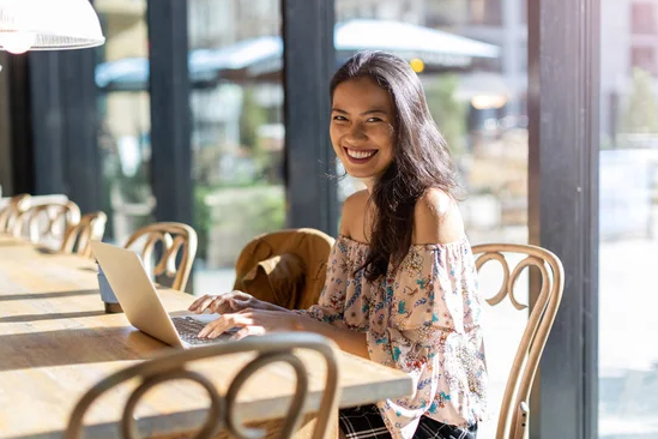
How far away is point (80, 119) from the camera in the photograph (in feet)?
21.8

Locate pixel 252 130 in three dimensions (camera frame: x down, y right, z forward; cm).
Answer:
(-44, -38, 466)

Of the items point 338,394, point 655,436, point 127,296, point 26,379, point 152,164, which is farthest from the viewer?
point 152,164

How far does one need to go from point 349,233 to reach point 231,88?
2823mm

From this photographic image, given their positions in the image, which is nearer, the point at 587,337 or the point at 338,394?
the point at 338,394

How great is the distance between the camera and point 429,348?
1.81 m

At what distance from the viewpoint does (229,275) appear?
15.5 feet

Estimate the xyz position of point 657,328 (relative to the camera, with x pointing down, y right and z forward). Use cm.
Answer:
(28, 86, 246)

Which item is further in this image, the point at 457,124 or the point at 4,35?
the point at 457,124

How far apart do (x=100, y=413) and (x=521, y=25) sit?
1930 mm

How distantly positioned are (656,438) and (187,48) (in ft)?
10.2

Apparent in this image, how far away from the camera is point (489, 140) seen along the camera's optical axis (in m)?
3.04

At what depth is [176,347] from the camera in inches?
68.7

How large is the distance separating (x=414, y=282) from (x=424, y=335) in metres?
0.10

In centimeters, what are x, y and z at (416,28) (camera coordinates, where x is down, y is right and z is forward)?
(-68, 31, 336)

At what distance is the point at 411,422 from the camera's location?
1.79m

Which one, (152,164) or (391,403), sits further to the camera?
(152,164)

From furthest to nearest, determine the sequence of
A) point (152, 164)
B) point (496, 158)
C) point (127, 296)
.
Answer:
point (152, 164)
point (496, 158)
point (127, 296)

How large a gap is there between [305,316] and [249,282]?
16.3 inches

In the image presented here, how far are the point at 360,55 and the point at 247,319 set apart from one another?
624mm

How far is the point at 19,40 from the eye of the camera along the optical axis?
2098mm

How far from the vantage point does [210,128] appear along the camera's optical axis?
496 centimetres

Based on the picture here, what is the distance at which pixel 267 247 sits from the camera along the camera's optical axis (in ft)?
8.49
